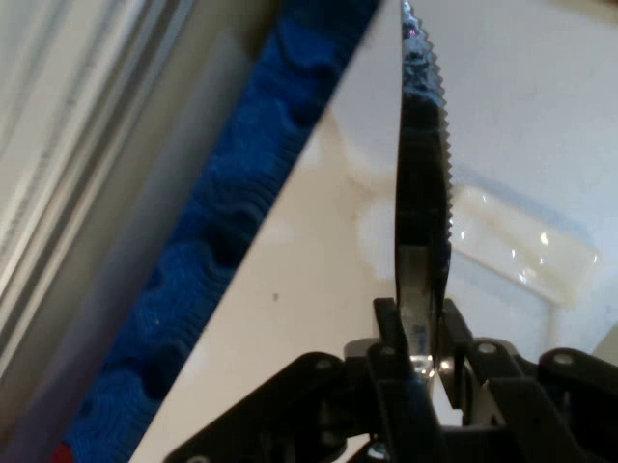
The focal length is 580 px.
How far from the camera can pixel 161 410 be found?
347mm

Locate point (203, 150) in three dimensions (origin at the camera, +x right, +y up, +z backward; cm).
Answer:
(-12.8, 9.7, -70.5)

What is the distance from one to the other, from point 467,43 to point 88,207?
26.0 cm

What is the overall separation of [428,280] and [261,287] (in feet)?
0.58

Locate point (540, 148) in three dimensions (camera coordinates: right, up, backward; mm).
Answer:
(117, 42, -298)

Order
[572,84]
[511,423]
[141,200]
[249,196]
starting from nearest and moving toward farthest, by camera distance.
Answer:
[511,423] < [572,84] < [249,196] < [141,200]

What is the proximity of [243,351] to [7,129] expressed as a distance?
201 millimetres

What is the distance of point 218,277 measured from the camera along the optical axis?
0.55 metres

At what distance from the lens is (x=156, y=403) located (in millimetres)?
555

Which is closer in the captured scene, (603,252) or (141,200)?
(603,252)

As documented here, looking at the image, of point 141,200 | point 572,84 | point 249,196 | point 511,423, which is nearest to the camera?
point 511,423

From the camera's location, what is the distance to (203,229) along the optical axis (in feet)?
1.85

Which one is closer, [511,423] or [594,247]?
[511,423]

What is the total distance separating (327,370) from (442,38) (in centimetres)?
22.7

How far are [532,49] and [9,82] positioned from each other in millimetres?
304

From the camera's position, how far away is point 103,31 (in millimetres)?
351

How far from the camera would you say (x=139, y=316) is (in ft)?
1.85

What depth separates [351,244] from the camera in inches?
12.59

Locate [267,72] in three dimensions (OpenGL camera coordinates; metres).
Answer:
(-0.039, 0.149, -0.552)

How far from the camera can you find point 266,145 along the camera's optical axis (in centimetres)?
52.7

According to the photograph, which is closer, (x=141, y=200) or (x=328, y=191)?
(x=328, y=191)

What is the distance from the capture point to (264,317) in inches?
13.06

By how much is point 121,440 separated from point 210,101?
0.38 metres
